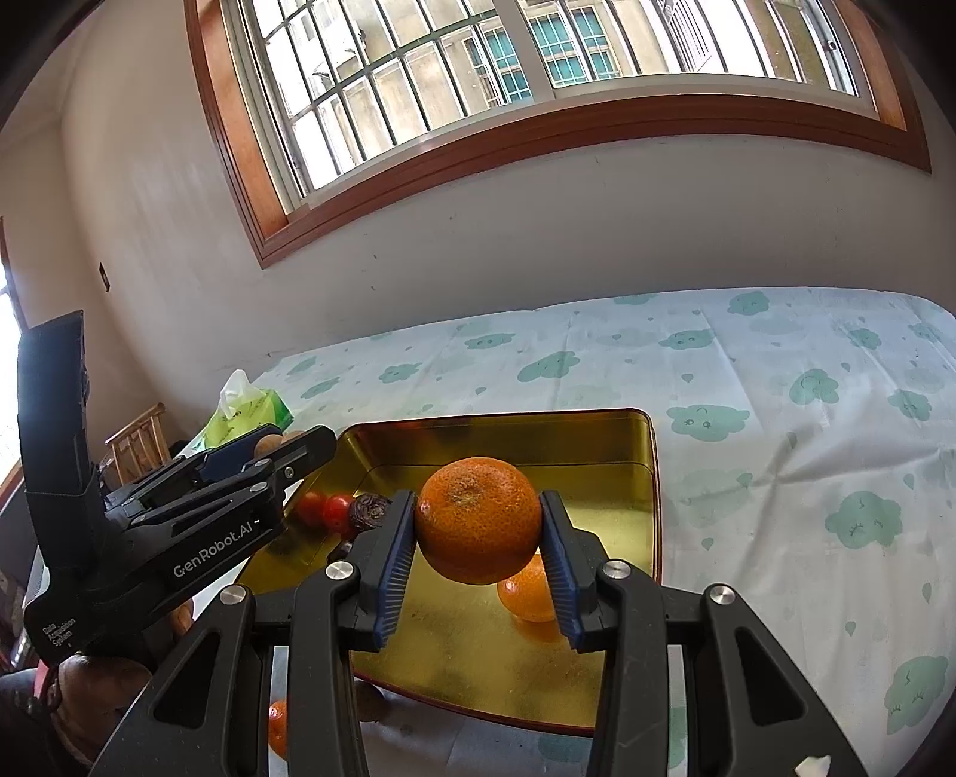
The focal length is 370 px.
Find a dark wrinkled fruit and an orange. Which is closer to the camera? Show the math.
Dark wrinkled fruit: pixel (366, 513), depth ≈ 23.9 cm
Orange: pixel (479, 511), depth ≈ 10.1 cm
Depths: 10.1 < 23.9
Closer to the camera: orange
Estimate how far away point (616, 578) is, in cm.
7.3
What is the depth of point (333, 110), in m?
0.691
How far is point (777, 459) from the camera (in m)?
0.182
